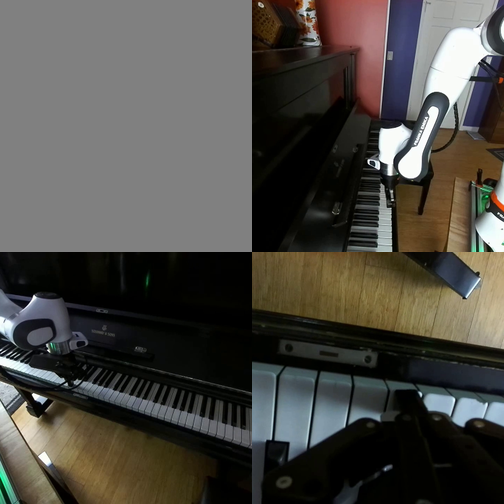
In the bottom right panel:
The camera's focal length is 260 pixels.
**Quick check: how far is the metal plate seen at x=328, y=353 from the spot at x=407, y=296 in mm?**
753 mm

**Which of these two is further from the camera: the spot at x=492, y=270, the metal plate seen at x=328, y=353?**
the spot at x=492, y=270

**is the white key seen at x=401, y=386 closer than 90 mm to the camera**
no

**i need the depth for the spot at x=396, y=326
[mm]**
898 mm

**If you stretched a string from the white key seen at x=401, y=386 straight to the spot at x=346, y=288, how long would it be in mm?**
739 mm

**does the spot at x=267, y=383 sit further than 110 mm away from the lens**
yes

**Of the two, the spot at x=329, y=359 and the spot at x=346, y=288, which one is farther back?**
the spot at x=346, y=288

